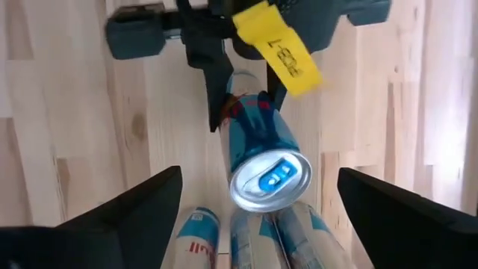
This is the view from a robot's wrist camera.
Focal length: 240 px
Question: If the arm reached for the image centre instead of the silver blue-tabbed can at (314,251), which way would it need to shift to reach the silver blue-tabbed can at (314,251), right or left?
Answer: Right.

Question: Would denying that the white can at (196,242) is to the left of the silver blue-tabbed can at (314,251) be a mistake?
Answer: Yes.

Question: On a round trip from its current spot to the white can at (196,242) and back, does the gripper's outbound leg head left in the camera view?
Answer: Yes.

